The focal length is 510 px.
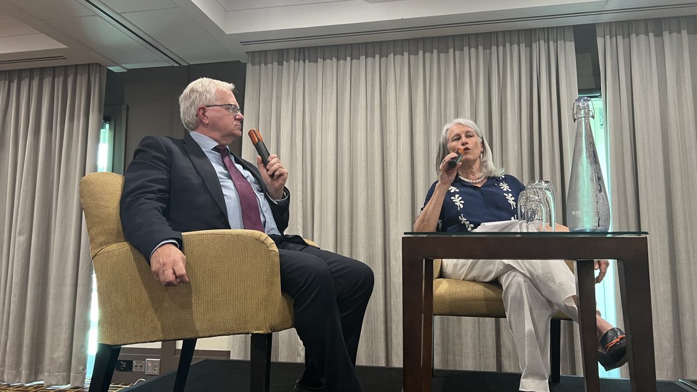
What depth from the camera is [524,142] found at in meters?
2.99

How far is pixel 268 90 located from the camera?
3387 millimetres

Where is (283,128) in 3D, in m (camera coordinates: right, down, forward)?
(-0.42, -0.44, 3.30)

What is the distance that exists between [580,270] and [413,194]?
1743 mm

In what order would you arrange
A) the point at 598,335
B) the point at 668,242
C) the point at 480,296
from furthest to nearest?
the point at 668,242
the point at 480,296
the point at 598,335

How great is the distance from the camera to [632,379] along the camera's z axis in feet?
4.00

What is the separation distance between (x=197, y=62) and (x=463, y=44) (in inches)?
71.6

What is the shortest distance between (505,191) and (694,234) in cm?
128

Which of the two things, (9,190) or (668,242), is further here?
(9,190)

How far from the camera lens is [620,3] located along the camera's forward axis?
9.09 ft

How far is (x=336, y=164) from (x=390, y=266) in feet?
2.36

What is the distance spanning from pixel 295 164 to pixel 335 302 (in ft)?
5.98

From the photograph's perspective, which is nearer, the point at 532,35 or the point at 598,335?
the point at 598,335

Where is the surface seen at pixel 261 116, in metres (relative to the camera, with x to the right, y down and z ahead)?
(-0.57, -0.52, 3.35)

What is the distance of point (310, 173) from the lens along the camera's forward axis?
10.6 ft

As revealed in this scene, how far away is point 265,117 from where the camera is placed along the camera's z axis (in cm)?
336

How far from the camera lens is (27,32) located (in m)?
3.33

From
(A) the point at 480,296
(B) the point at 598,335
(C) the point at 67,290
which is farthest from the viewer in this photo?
(C) the point at 67,290

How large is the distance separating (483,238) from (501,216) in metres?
0.92

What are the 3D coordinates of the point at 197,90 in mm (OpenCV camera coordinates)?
(-603, -421, 2027)

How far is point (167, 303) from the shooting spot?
144 cm

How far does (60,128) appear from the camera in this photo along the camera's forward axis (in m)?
3.52

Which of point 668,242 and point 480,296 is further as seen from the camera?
point 668,242
